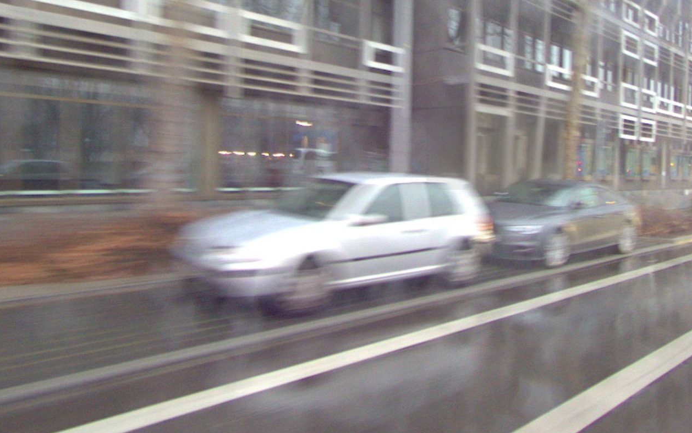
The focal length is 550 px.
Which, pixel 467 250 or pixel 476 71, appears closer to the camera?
pixel 467 250

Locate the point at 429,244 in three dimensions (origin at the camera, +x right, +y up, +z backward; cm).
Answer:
(103, -32, -679)

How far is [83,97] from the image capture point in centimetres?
1546

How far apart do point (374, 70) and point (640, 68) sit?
17330mm

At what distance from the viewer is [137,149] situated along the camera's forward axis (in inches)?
1065

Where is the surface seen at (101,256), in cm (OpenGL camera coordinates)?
(-304, -47, -684)

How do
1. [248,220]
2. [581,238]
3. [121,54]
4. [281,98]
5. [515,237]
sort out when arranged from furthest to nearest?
[281,98]
[121,54]
[581,238]
[515,237]
[248,220]

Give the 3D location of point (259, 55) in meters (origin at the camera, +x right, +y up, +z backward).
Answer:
(-2.43, 4.34, -15.01)

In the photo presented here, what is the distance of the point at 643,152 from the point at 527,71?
13.7 m

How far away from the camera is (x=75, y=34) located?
12.0 m

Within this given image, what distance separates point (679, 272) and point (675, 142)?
1314 inches

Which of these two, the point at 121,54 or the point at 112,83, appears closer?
the point at 121,54

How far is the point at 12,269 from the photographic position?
253 inches

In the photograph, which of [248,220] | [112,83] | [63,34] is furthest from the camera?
[112,83]

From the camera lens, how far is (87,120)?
2535 cm

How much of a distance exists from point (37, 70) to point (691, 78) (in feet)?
115

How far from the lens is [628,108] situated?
87.1ft

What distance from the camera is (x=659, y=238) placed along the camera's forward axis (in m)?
12.9

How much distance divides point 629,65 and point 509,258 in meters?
25.2

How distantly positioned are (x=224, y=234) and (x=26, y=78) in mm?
10019

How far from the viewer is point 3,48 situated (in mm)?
11759

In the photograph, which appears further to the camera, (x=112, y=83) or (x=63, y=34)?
(x=112, y=83)

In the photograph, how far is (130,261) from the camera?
6858 millimetres
